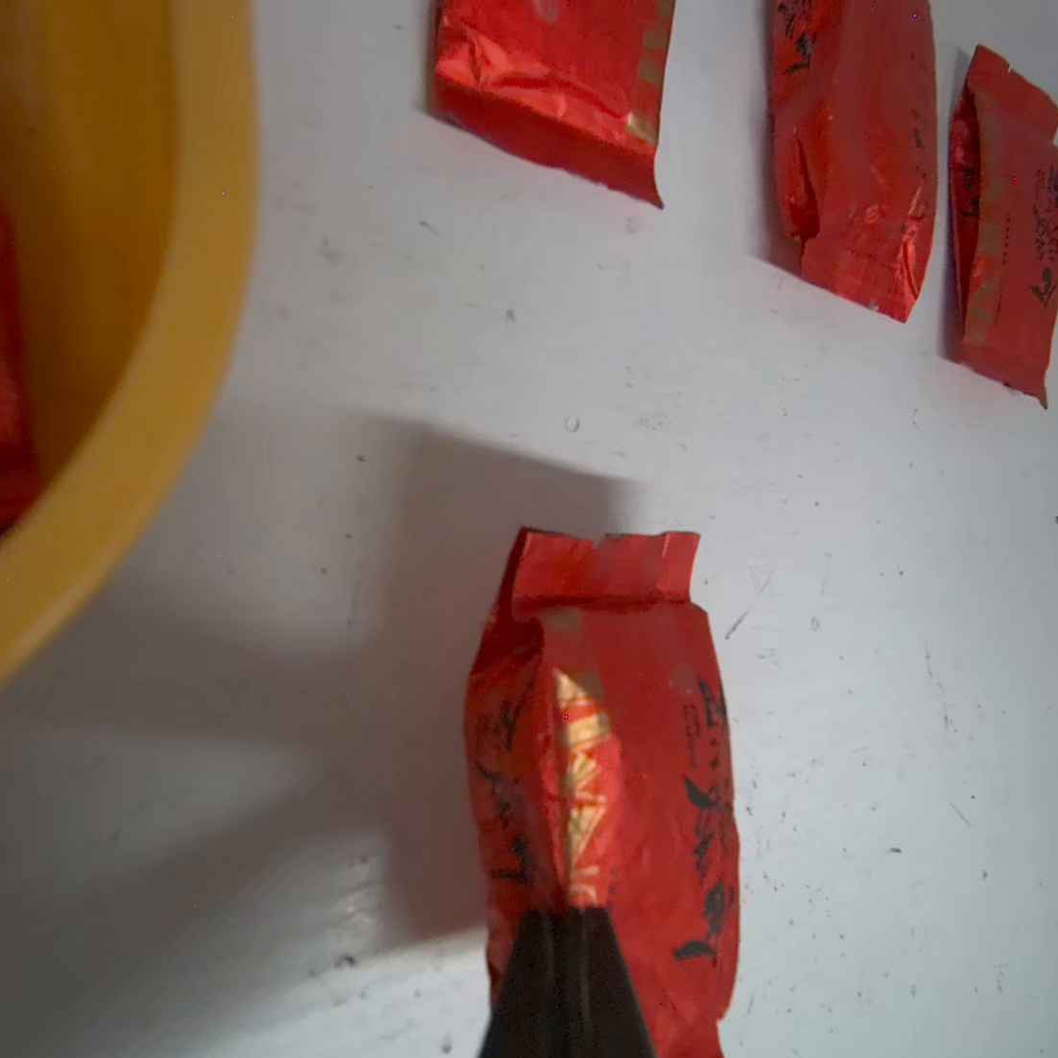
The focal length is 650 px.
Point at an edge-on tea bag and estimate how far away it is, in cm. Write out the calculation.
Location: (1011, 178)
Edges: (1010, 68), (1010, 386)
Apparent size = 386 − 68 = 318 px
True size ≈ 10.6 cm
Depth = focal length × true size / apparent size = 650 × 10.6 / 318 = 21.7 cm
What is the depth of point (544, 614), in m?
0.097
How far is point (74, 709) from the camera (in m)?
0.097
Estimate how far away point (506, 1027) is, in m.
0.071
